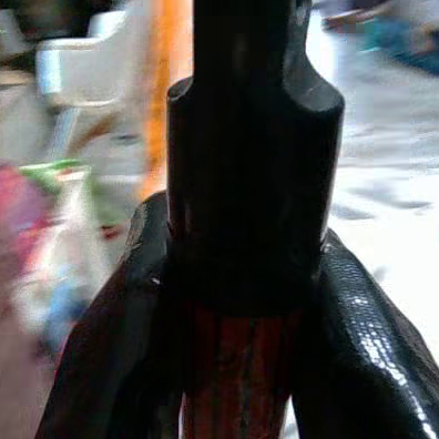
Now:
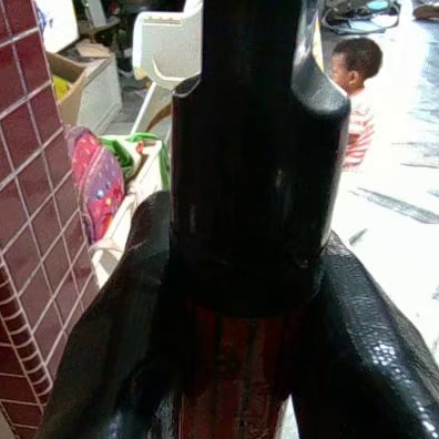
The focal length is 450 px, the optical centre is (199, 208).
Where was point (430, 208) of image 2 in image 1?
[351, 205]
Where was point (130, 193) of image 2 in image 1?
[58, 222]
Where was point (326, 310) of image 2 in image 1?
on the gripper
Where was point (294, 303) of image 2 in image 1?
on the gripper
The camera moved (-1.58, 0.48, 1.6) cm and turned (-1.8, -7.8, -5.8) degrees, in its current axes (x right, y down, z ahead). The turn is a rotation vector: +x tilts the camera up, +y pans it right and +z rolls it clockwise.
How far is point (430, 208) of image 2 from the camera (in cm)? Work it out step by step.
Same point in image 1: (351, 205)
Lens distortion: small
With the camera's turn undone = (351, 205) rotated by (1.8, 7.8, 5.8) degrees = (423, 210)
Shift in x = 423 − 430 = -7 px, too small to triangulate
Estimated depth ≈ 143.1 cm
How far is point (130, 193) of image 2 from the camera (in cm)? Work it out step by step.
Same point in image 1: (58, 222)
Lens distortion: small
With the camera's turn undone = (58, 222) rotated by (1.8, 7.8, 5.8) degrees = (123, 197)
Shift in x = 123 − 130 = -7 px, too small to triangulate
Estimated depth ≈ 87.9 cm
